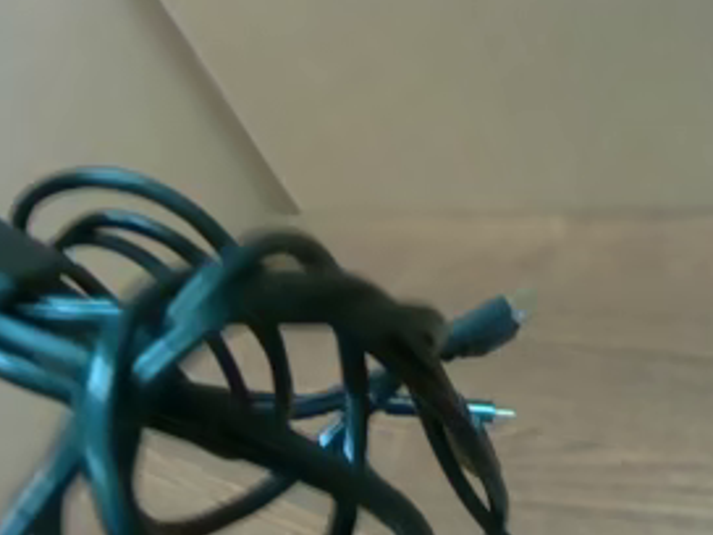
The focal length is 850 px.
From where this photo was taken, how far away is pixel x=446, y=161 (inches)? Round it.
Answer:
Pixel x=446, y=161 sits about 35 inches away.
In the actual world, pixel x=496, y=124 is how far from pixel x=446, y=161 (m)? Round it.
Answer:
Just about 0.10 metres.
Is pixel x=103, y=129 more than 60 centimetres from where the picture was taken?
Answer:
Yes.
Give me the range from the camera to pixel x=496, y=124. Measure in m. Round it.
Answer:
I'd estimate 0.82 metres.
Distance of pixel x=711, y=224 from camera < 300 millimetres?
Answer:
No.
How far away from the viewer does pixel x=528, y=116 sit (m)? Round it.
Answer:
Maybe 0.78 metres.
